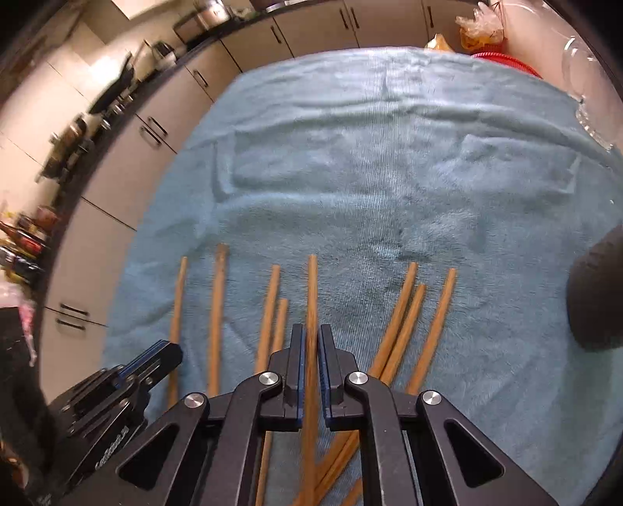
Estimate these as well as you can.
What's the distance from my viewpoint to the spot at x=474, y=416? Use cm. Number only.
9.1
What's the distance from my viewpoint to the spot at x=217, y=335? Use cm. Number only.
15.9
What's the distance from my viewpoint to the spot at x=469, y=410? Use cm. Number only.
9.4
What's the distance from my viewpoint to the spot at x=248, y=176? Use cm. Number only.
20.8
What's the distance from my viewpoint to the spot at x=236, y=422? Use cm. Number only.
5.5
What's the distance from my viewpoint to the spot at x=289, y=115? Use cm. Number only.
22.6
